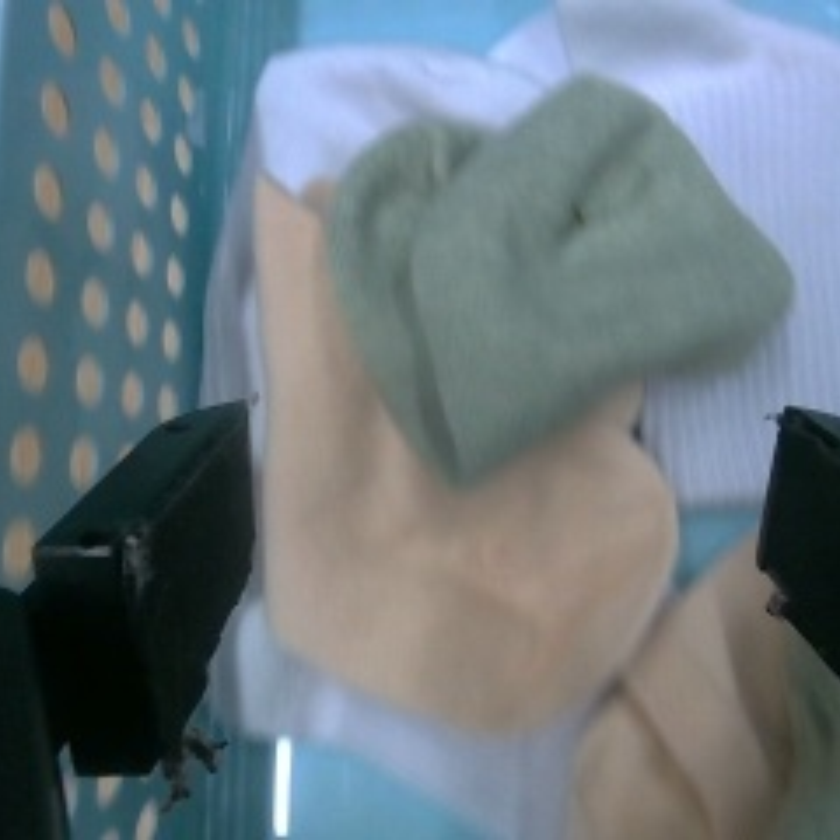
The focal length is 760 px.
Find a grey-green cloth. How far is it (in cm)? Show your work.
Pixel: (554, 267)
Edges: (358, 344), (709, 175)
Span in pixels = √((709 - 358)² + (344 - 175)²) = 390 px
Physical span ≈ 7.9 cm
Distance from the camera = focal length × physical span / span in pixels = 760 × 7.9 / 390 = 15.4 cm
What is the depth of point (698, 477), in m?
0.17
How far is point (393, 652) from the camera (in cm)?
16.0
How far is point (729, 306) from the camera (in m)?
0.15
